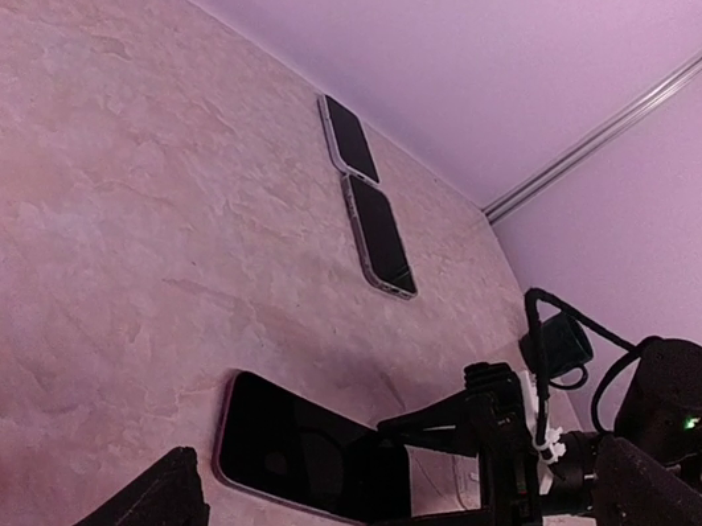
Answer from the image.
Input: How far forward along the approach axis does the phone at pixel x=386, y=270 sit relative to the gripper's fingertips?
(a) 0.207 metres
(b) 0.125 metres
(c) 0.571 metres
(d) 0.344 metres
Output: d
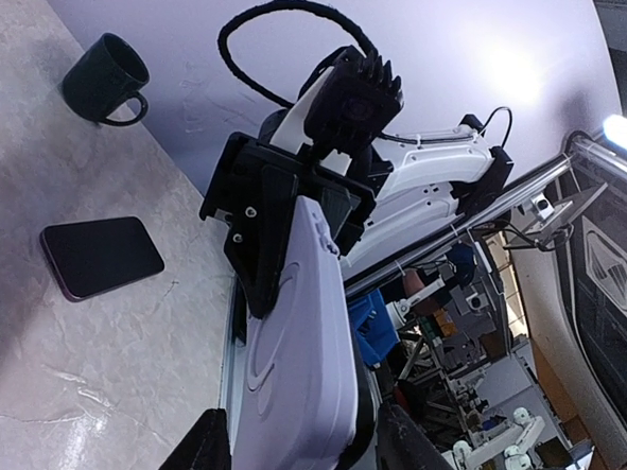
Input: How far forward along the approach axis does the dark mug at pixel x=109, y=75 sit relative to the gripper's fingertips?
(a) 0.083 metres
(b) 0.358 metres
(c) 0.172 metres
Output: b
